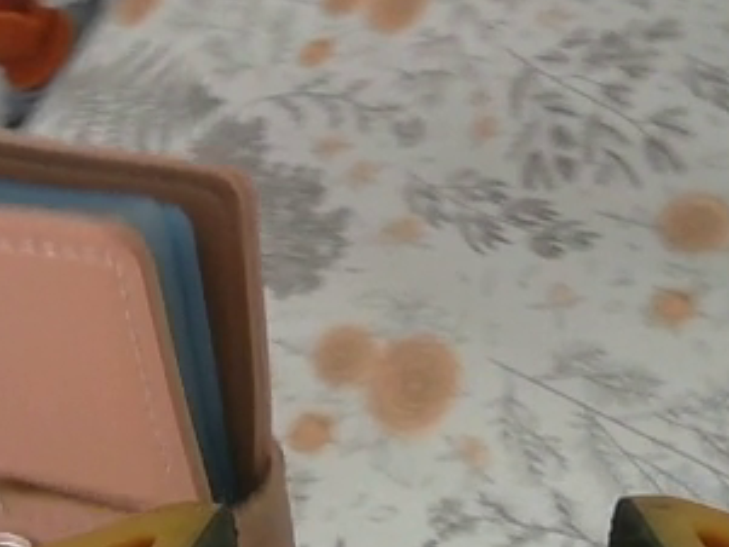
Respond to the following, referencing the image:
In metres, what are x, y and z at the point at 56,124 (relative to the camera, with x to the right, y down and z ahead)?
(-0.206, -0.101, 0.646)

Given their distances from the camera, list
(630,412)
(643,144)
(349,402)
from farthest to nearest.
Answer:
(349,402) → (643,144) → (630,412)

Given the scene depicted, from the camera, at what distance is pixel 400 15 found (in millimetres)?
523

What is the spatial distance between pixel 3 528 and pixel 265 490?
0.039 metres

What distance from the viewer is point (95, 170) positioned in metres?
0.137

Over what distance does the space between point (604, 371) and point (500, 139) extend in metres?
0.130

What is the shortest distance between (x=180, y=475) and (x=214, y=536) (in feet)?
0.134

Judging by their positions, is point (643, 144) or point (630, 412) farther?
point (643, 144)

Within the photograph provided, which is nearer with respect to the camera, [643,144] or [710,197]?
[710,197]

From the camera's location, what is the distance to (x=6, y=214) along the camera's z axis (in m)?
0.118

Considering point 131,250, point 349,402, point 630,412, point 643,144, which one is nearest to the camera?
point 131,250

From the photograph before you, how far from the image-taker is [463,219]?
1.487 ft

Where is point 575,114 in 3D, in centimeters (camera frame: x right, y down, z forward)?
(9.9, -7.5, 44.2)

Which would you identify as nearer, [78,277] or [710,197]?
[78,277]

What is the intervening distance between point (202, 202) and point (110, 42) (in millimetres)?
563

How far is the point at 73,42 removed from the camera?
29.32 inches

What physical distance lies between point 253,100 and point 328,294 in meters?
0.145

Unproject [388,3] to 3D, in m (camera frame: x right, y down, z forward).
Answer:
(0.014, -0.153, 0.530)

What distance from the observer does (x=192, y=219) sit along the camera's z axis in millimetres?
129

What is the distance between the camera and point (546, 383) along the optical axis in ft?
1.320

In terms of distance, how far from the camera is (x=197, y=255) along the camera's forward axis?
0.405ft

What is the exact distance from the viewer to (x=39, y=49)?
0.728 meters

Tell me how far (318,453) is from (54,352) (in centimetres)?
33.1
